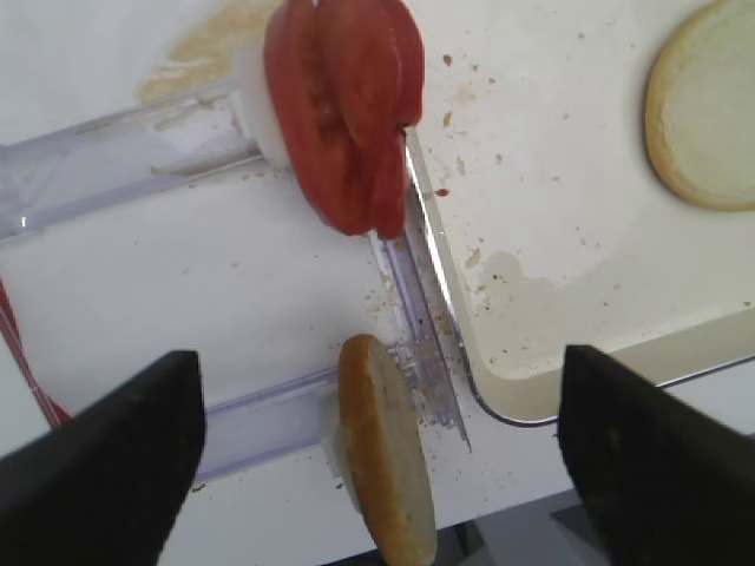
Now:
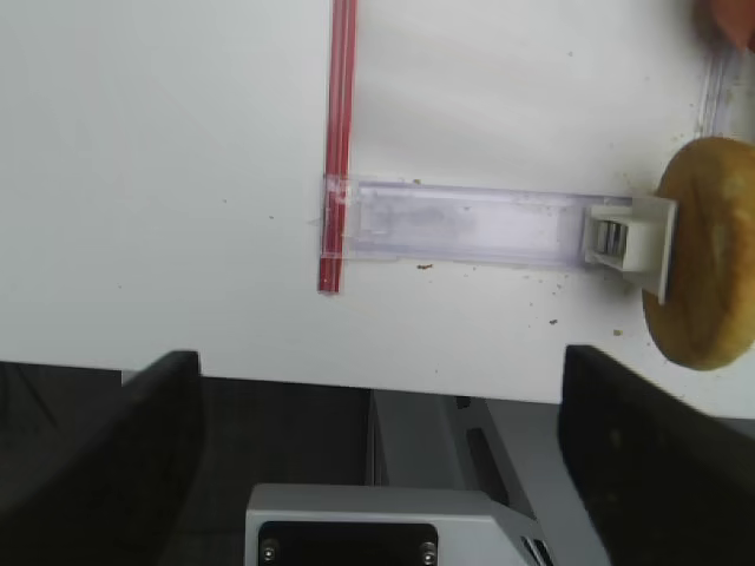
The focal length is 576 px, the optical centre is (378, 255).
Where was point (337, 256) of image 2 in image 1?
hidden
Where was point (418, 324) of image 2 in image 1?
[219, 535]
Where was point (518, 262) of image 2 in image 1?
[281, 451]
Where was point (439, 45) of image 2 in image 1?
[108, 307]
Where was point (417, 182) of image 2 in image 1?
hidden
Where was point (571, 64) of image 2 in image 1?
[239, 274]
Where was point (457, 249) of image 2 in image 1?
[220, 463]
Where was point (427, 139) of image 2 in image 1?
hidden
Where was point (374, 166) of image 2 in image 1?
hidden
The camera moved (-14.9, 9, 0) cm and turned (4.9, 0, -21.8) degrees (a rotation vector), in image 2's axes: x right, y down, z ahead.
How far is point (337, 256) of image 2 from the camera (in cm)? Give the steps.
In image 1: hidden, so can't triangulate
Depth by eye ≈ 27.2 cm
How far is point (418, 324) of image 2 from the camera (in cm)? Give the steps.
In image 1: (219, 535)
Lens distortion: small
With the camera's turn undone = (219, 535) rotated by (-4.9, 0, 21.8) degrees = (106, 513)
Parallax in x = 106 - 418 = -312 px
Pixels from centre = 106 - 378 = -272 px
Depth = (focal length · move right - pixels from centre · move ahead) / parallax = (576 · (-14.9) - (-272) · 0) / (-312) = (-8582.4 - 0) / (-312) = -8582.4 / (-312) = 27.5 cm
